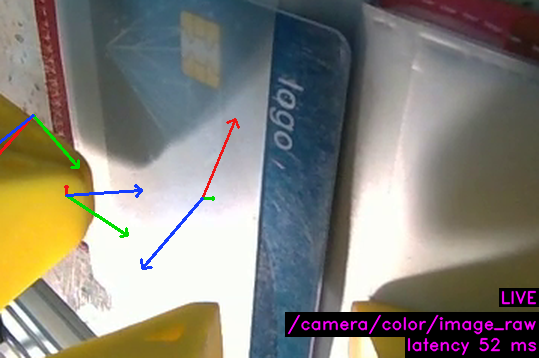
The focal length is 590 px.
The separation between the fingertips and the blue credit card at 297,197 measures 22 millimetres.
